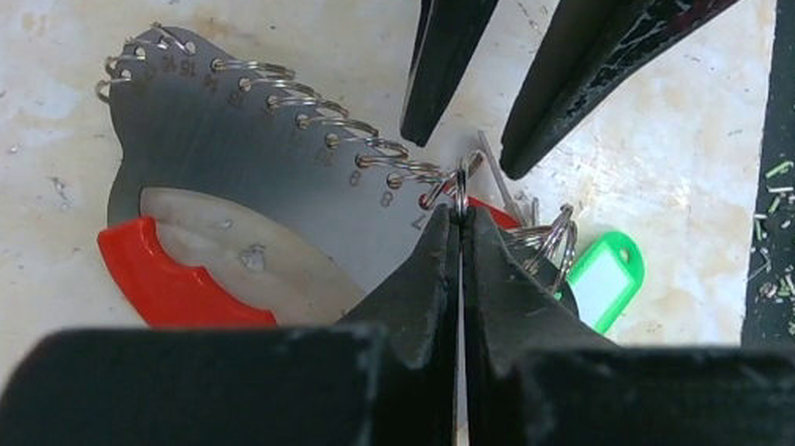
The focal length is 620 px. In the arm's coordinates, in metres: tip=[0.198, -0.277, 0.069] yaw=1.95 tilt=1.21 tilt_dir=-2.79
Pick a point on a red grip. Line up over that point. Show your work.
Red grip: pixel (174, 293)
Where the gripper would land: (454, 259)
Error right in the image ≈ -0.083 m
Error up in the image ≈ -0.014 m
Image right, in the arm's axes = (cos(yaw), sin(yaw)) = (cos(1.95), sin(1.95)) = (-0.370, 0.929)
Image up, in the arm's axes = (-sin(yaw), cos(yaw)) = (-0.929, -0.370)
Move = error right * image right + error up * image up = -0.083 * (-0.370, 0.929) + (-0.014) * (-0.929, -0.370) = (0.044, -0.072) m
Target = tip + move = (0.198, -0.277) + (0.044, -0.072) = (0.242, -0.349) m
Length of the move = sqrt(0.044^2 + (-0.072)^2) = 0.084 m
Lined up to begin with (within 0.02 m)? 0.084 >= 0.02, so no
